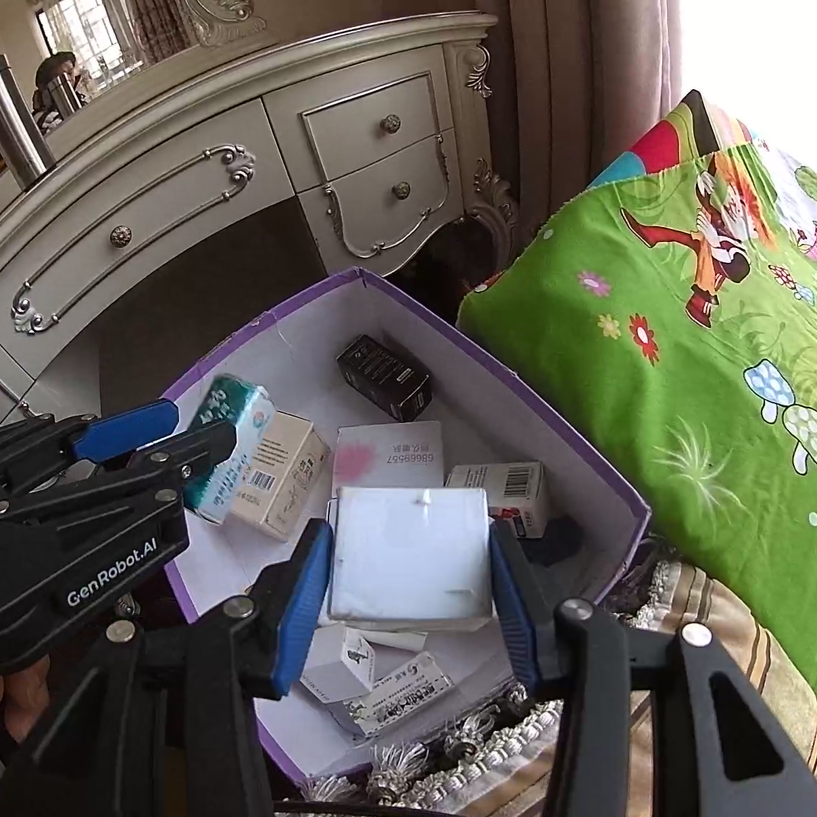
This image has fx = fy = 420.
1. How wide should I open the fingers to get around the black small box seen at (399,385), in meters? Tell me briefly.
0.048 m or so.
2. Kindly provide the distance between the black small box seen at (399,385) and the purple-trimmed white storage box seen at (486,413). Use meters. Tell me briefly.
About 0.084 m, straight-line.
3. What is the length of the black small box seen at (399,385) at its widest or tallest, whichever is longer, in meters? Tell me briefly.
My estimate is 0.092 m.
